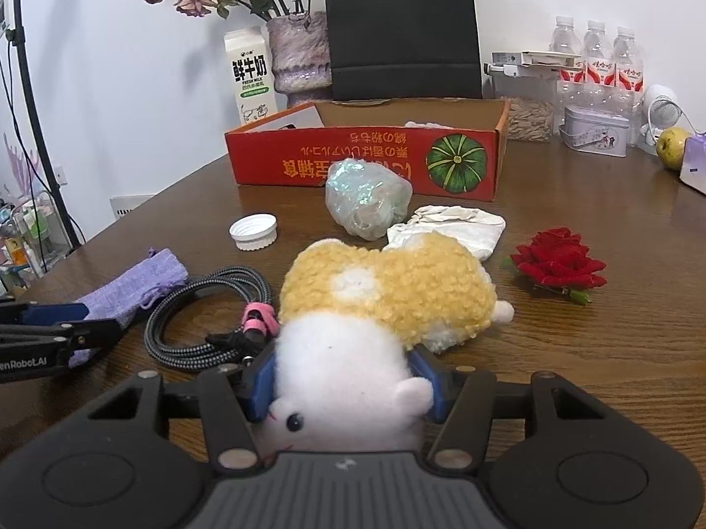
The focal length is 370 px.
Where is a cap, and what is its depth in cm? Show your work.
Position in the image: (257, 231)
Edge pixels: (233, 238), (276, 226)
Apparent size = √((276 − 233)² + (238 − 226)²) = 45 px
Real size ≈ 3.7 cm
Distance from the camera = focal length × real size ÷ apparent size = 370 × 3.7 ÷ 45 = 30.4 cm
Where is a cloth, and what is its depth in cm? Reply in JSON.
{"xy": [475, 229], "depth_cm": 25.5}
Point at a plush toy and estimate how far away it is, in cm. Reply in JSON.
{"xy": [355, 309], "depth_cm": 13.3}
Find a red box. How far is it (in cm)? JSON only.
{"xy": [292, 146], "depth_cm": 38.6}
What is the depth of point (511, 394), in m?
0.085
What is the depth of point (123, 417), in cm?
7.0
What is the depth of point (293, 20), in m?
0.511
